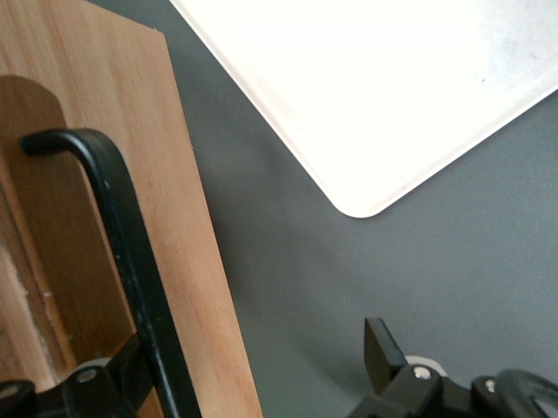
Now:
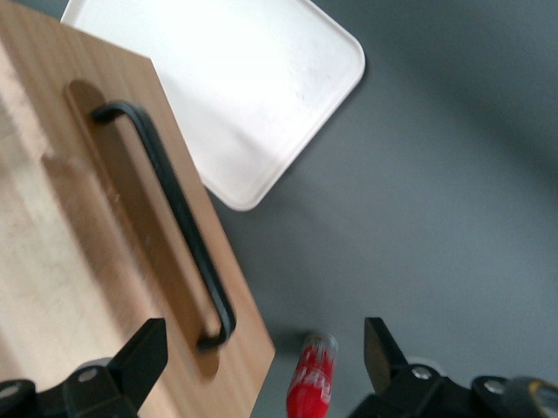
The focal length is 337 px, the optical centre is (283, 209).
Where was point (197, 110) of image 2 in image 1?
[320, 74]
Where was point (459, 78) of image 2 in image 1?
out of view
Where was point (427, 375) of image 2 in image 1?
on the gripper
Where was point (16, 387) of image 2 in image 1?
on the gripper
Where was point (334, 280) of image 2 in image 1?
[455, 328]
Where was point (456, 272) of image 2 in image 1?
out of view
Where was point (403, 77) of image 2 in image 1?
out of view
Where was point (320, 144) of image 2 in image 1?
[489, 151]
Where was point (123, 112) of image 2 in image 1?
moved
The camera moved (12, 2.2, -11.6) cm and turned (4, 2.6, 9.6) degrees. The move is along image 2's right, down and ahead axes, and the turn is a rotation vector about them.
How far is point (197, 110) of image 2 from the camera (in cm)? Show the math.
Same point in image 1: (320, 74)
Lens distortion: small
Without the rotation = (320, 74) rotated by (-4, -2.6, -9.6) degrees = (283, 98)
Shift in x = 283 - 197 = 86 px
Pixels from centre = 283 - 283 = 0 px
Depth = (focal length · move right - pixels from centre · move ahead) / shift = (337 · 12 - 0 · (-11.6)) / 86 = (4044 - 0) / 86 = 4044 / 86 = 47.0 cm
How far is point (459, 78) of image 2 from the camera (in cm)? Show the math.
Same point in image 1: out of view, so can't triangulate
Depth by eye ≈ 38.6 cm
